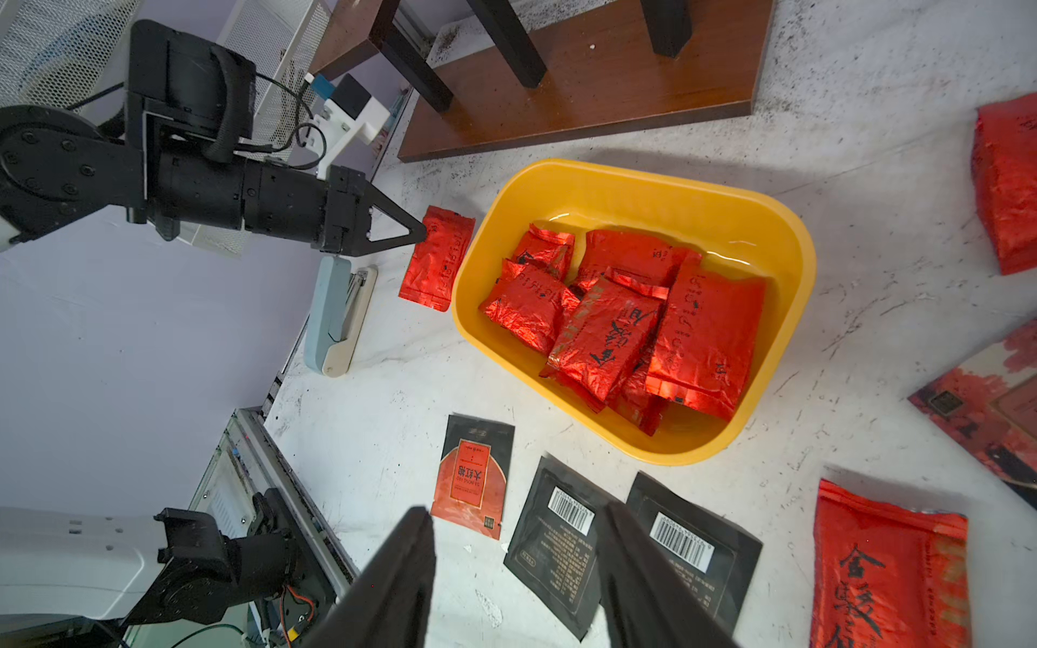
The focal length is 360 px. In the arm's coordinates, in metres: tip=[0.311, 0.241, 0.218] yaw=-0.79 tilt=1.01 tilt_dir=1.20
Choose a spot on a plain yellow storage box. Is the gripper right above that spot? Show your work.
Plain yellow storage box: pixel (751, 237)
Spot straight below the gripper: (672, 505)
Offset right in the image ≈ 0.082 m
Offset up in the image ≈ 0.151 m
Image right, in the arm's axes = (cos(yaw), sin(yaw)) = (cos(-0.79), sin(-0.79)) = (0.704, -0.710)
Image up, in the arm's axes = (-sin(yaw), cos(yaw)) = (0.710, 0.704)
Move = offset right × image right + offset up × image up = 0.082 × (0.704, -0.710) + 0.151 × (0.710, 0.704) = (0.165, 0.048) m
New position = tip + move = (0.311, 0.241) + (0.165, 0.048) = (0.476, 0.289) m
Length of the move = √(0.165² + 0.048²) = 0.172 m
Lined up (within 0.02 m)? 0.172 ≥ 0.02, so no
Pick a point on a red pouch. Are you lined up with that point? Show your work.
Red pouch: pixel (437, 257)
Spot straight below the gripper: (672, 505)
Offset right in the image ≈ -0.187 m
Offset up in the image ≈ 0.218 m
Image right, in the arm's axes = (cos(yaw), sin(yaw)) = (cos(-0.79), sin(-0.79)) = (0.704, -0.710)
Image up, in the arm's axes = (-sin(yaw), cos(yaw)) = (0.710, 0.704)
Move = offset right × image right + offset up × image up = -0.187 × (0.704, -0.710) + 0.218 × (0.710, 0.704) = (0.023, 0.286) m
New position = tip + move = (0.311, 0.241) + (0.023, 0.286) = (0.334, 0.527) m
Length of the move = √(0.023² + 0.286²) = 0.287 m
Lined up (within 0.02 m)? 0.287 ≥ 0.02, so no
